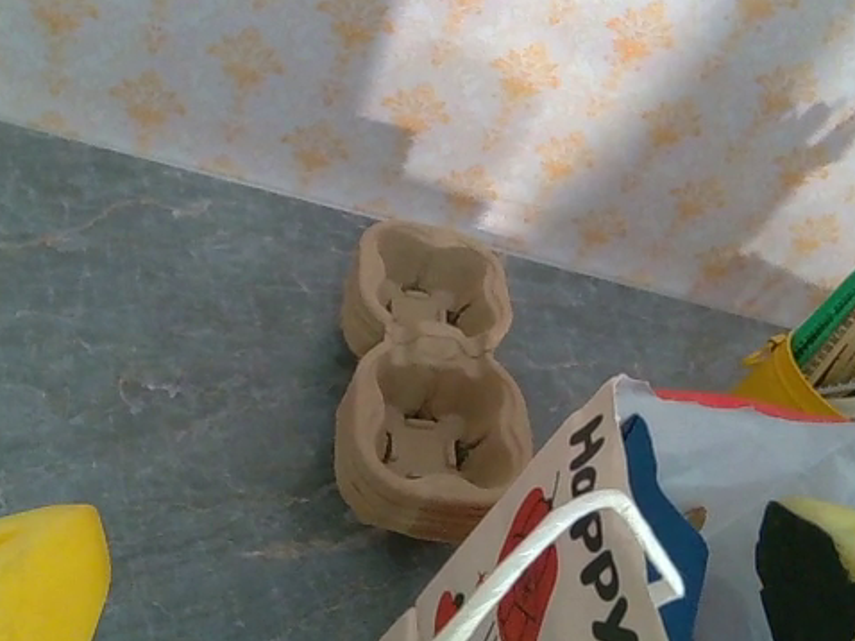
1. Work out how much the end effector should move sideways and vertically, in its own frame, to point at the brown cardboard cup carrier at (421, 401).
left 0.4 centimeters; down 19.2 centimeters
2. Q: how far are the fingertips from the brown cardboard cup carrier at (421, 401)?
35.3 centimeters
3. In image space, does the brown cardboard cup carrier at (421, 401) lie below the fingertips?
no
